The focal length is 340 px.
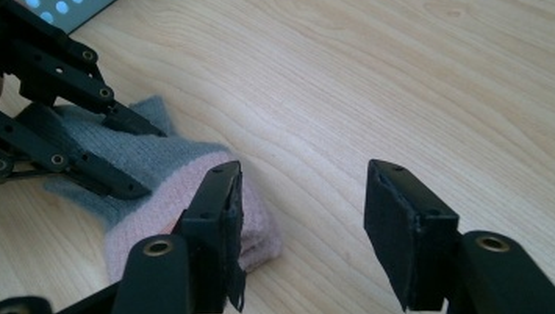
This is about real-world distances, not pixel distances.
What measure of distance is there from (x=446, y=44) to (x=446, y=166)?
10.0cm

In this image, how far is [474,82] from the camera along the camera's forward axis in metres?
0.23

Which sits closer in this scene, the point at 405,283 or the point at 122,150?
the point at 405,283

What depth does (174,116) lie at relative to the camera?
0.24 m

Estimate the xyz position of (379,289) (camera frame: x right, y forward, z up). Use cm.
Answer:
(5.2, 17.3, -6.9)

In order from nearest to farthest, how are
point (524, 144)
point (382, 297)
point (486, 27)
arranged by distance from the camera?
point (382, 297)
point (524, 144)
point (486, 27)

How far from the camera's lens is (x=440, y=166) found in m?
0.20

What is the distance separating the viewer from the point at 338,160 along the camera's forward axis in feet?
0.69

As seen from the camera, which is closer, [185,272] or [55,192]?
[185,272]

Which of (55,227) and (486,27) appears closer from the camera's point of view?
(55,227)

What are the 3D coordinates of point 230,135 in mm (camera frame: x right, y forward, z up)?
(-31, 228, 14)

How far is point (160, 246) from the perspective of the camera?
69 millimetres

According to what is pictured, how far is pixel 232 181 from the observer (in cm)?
9.1

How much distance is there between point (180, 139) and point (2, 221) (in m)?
0.13

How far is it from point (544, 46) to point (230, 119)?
0.23m

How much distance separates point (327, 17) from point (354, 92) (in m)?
0.08

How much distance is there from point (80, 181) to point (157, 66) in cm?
12.3

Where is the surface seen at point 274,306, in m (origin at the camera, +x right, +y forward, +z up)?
(-0.002, 0.174, -0.078)

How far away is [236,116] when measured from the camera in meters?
0.23

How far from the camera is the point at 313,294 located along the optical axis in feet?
0.57

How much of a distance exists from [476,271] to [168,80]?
0.24 m

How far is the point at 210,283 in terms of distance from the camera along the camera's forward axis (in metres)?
0.07

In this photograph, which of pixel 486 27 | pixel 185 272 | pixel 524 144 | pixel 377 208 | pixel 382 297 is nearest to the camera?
pixel 185 272
